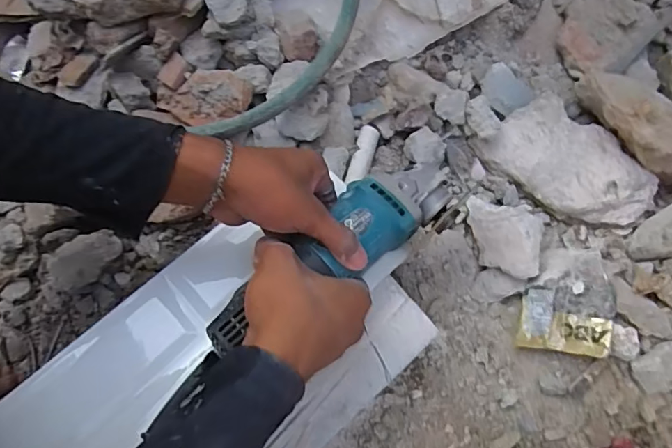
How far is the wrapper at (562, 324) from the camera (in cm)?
47.8
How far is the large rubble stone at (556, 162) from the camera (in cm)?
53.9
